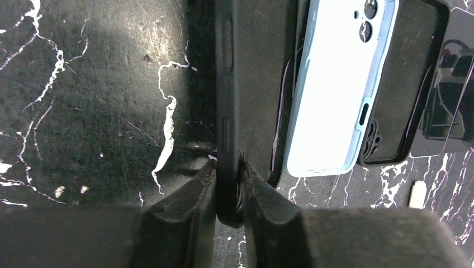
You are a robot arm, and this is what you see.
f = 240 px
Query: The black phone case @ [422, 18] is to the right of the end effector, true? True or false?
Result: true
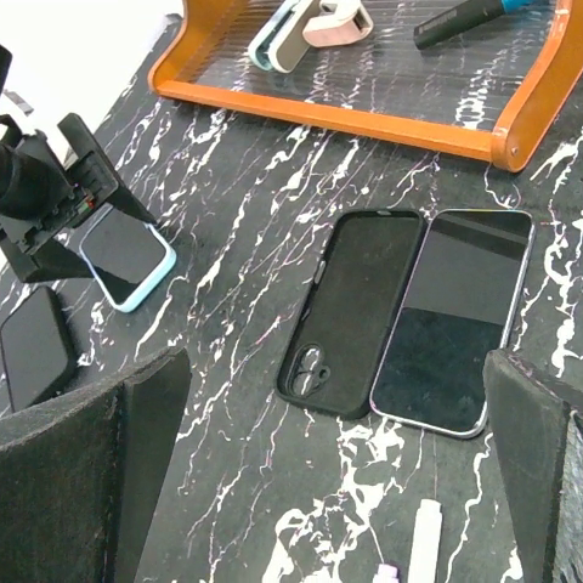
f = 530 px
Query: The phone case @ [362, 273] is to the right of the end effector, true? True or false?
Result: true
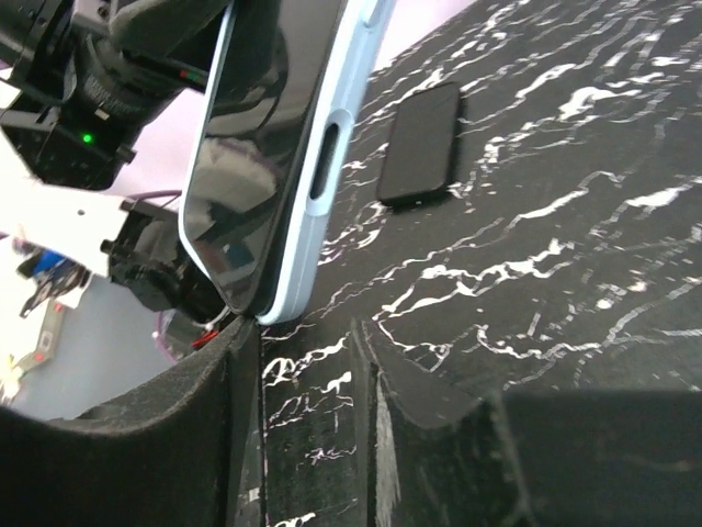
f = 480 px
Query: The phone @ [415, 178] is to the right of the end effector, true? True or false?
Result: true
